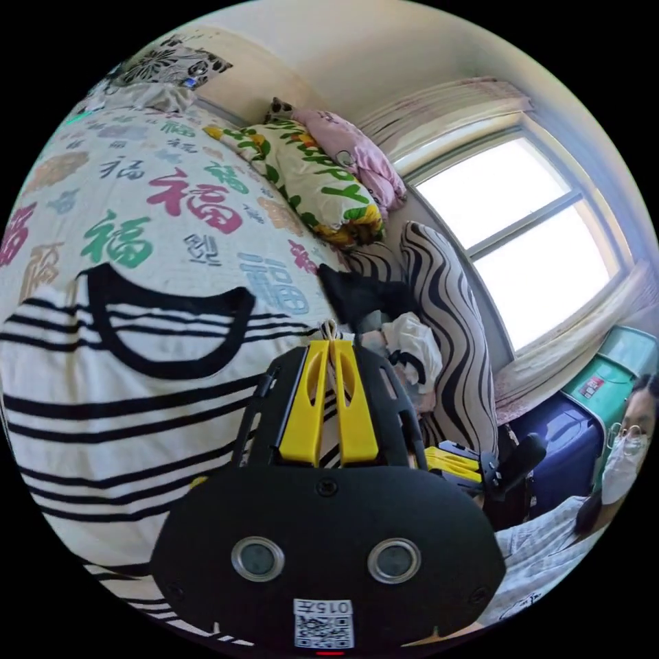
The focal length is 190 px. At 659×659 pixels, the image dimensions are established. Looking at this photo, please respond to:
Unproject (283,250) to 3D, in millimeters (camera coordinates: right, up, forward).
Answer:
(-123, 208, 438)

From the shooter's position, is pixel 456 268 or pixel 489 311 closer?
pixel 456 268

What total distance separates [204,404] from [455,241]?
127.2 cm

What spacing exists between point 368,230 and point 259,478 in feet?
3.301

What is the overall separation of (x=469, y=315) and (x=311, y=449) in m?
0.690

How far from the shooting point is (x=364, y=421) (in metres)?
0.071

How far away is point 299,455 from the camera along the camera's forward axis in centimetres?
6.0

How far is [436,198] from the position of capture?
1092 mm

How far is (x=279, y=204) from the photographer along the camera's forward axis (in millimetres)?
573

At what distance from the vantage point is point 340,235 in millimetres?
767

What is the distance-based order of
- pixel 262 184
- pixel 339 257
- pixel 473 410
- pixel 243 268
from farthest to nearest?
1. pixel 339 257
2. pixel 262 184
3. pixel 473 410
4. pixel 243 268

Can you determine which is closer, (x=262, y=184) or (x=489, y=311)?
(x=262, y=184)

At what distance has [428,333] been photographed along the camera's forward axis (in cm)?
48.8

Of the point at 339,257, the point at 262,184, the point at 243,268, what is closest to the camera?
the point at 243,268

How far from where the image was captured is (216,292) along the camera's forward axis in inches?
9.18

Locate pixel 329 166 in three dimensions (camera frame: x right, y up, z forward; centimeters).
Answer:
(-1.8, 72.4, 63.7)

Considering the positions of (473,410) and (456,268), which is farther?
(456,268)

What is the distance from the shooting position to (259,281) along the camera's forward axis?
0.318 m

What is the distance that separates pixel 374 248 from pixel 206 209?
2.395ft

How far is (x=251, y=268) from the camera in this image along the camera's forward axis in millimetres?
314

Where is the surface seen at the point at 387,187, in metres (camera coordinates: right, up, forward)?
(0.274, 0.757, 0.794)

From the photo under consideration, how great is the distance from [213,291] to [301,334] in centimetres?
16.7

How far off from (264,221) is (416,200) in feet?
3.316
